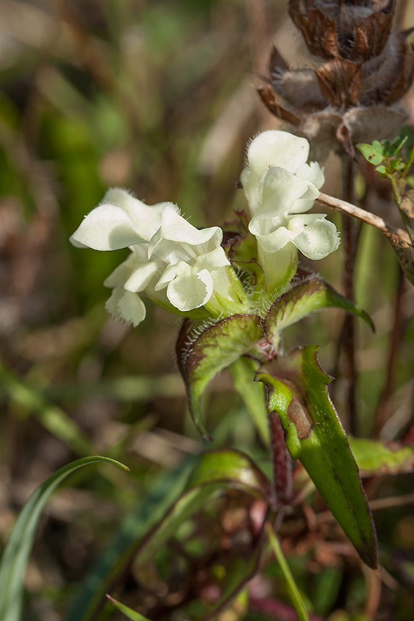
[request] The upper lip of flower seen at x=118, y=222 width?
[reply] 7 mm
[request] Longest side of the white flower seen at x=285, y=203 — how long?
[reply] 16 mm
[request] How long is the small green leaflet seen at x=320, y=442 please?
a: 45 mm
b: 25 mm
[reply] b: 25 mm
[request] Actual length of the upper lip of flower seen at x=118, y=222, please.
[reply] 13 mm
